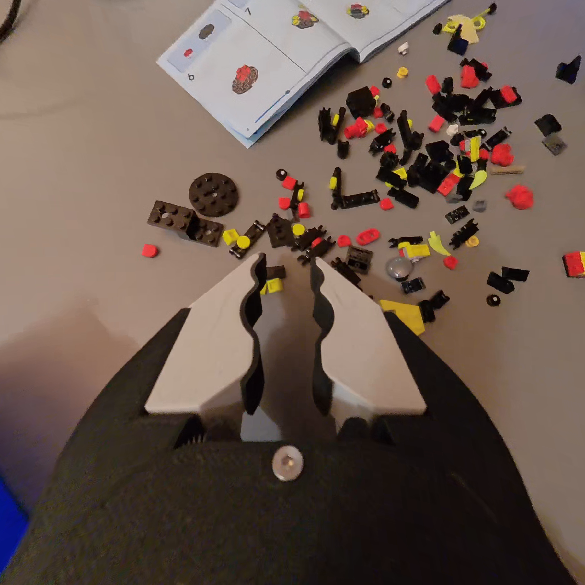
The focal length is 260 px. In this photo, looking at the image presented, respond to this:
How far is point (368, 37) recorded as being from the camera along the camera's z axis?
213 millimetres

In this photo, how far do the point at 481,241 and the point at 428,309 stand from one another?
72 millimetres

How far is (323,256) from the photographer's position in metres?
0.17

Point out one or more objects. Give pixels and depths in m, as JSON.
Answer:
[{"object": "grey table", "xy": [82, 143], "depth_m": 0.175}, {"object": "open instruction booklet", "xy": [284, 41], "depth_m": 0.183}, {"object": "black stepped plate", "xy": [183, 222], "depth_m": 0.156}, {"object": "black round plate", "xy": [213, 195], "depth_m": 0.175}]

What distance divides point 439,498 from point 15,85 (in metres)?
0.32

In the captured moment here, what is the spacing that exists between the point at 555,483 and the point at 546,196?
0.20m

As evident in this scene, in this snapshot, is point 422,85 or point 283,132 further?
point 422,85

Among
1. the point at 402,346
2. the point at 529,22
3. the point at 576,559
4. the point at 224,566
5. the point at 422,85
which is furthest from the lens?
the point at 529,22

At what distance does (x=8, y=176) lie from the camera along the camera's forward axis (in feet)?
0.54

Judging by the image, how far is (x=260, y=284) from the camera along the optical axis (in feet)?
0.40

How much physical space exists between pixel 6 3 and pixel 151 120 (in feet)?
0.50

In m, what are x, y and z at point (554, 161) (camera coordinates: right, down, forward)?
(0.213, -0.107, 0.209)

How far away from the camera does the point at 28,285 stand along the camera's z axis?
153 millimetres

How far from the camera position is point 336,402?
0.238ft

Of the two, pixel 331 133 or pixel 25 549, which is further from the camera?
pixel 331 133

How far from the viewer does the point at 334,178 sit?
0.18 meters

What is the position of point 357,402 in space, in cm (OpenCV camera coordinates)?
(1.6, 2.7, 6.7)

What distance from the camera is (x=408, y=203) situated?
0.18 metres
